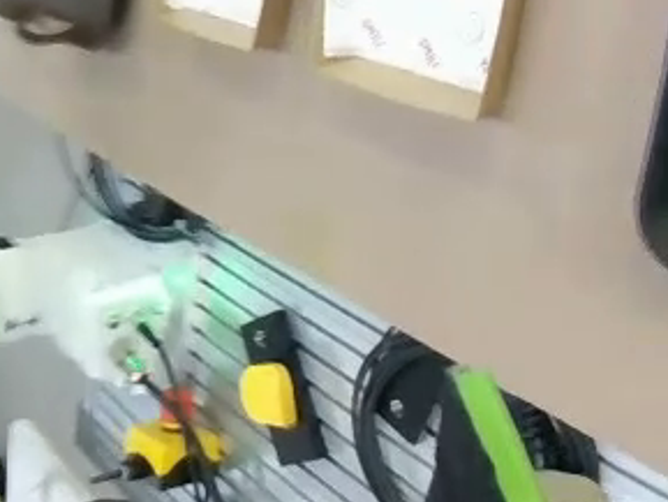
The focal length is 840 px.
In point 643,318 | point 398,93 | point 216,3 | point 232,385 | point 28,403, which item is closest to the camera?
point 643,318

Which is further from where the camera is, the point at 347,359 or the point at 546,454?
the point at 347,359

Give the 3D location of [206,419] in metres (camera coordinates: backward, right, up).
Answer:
(-0.919, -0.138, -0.190)

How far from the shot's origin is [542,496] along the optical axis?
0.113 metres

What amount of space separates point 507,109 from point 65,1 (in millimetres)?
505

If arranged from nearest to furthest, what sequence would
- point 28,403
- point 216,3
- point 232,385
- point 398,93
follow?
point 398,93 < point 216,3 < point 232,385 < point 28,403

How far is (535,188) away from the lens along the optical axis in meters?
0.438

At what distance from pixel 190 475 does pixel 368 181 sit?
507mm

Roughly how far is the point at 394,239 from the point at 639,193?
181 mm

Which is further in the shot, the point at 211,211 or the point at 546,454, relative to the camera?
the point at 211,211

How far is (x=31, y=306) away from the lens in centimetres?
84.4

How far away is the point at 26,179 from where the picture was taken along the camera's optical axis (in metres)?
2.826

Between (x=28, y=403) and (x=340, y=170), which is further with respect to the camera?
(x=28, y=403)

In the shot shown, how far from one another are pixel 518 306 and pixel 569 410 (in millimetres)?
64

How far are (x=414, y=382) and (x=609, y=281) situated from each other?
0.304 meters

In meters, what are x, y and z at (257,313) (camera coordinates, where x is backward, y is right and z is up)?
(-0.845, -0.076, -0.063)

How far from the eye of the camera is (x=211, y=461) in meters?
0.911

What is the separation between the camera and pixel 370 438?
734mm

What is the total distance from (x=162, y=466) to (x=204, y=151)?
15.63 inches

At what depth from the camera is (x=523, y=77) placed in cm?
43.2

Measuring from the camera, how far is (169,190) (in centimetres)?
67.4

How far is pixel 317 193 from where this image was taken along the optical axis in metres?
0.555

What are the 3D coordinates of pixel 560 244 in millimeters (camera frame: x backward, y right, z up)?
(-432, 119, 2)
